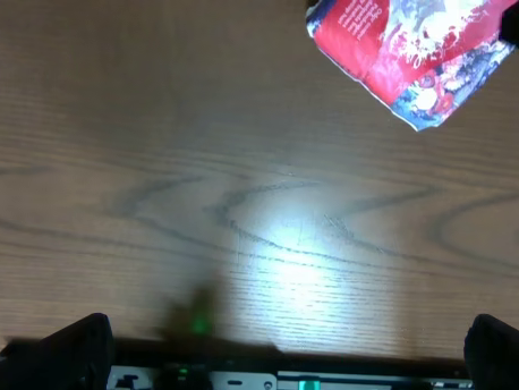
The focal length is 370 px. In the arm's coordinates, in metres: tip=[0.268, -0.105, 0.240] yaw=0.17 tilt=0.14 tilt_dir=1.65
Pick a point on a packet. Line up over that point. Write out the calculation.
Packet: pixel (409, 51)
Where the gripper would land: (282, 154)
Error right in the picture ~ 0.085 m
Error up in the picture ~ 0.084 m
Picture right, in the arm's axes = (cos(yaw), sin(yaw)) = (cos(0.17), sin(0.17)) = (0.986, 0.169)
Picture up, in the arm's axes = (-sin(yaw), cos(yaw)) = (-0.169, 0.986)
Move = error right * picture right + error up * picture up = 0.085 * (0.986, 0.169) + 0.084 * (-0.169, 0.986) = (0.070, 0.097) m
New position = tip + move = (0.268, -0.105) + (0.070, 0.097) = (0.338, -0.008) m
Distance to move = sqrt(0.070**2 + 0.097**2) = 0.120 m
Lined up before moving (within 0.02 m)? 0.120 >= 0.02, so no
